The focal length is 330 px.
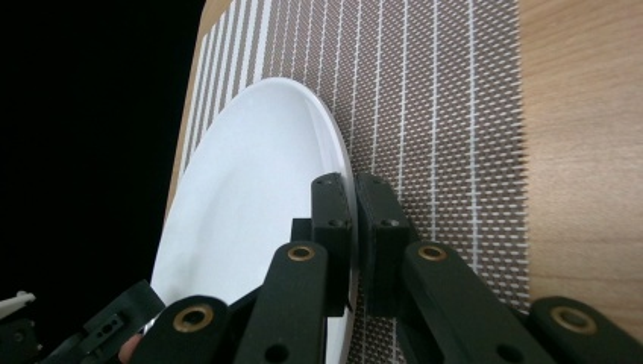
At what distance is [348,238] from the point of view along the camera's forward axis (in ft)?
0.24

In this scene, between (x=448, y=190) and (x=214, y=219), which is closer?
(x=448, y=190)

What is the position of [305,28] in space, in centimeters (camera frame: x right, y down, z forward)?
(-0.9, -8.6, 18.4)

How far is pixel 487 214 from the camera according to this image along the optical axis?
0.290 ft

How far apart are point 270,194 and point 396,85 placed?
0.09m

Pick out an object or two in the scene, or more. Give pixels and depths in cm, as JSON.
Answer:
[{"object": "plate", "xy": [250, 188], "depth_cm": 19.1}]

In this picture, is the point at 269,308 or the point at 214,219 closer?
the point at 269,308

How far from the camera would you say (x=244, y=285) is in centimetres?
17.2

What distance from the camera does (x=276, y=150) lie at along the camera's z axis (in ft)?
0.57

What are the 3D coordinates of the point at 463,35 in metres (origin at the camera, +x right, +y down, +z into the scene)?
(0.045, -0.047, 0.105)

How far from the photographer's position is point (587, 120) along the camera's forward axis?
0.247ft

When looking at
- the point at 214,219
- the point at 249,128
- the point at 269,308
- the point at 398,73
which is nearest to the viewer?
the point at 269,308

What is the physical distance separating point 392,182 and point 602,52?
0.211ft

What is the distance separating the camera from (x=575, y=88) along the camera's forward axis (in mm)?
78

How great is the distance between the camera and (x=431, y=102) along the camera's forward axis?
109 millimetres

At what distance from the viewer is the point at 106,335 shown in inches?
7.33

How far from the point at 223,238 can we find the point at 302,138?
95 mm
